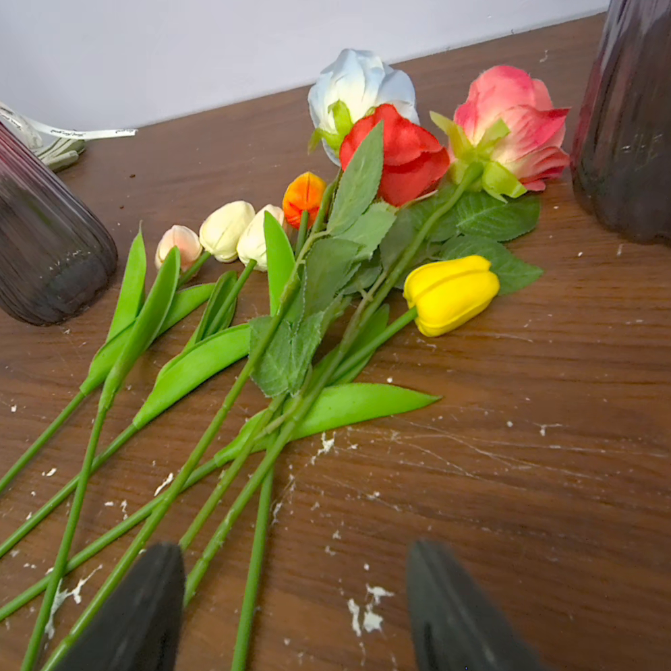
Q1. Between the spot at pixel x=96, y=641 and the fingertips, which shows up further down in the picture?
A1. In the picture, the spot at pixel x=96, y=641 appears further down.

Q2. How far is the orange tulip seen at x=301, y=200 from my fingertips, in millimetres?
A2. About 252 mm from the orange tulip seen at x=301, y=200.

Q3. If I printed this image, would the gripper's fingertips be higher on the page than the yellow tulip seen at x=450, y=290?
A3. No.

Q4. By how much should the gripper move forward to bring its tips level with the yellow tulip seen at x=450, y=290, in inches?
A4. 5.6 in from the fingertips.

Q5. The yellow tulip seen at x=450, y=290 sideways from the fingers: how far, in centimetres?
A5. About 8.5 cm right, I think.

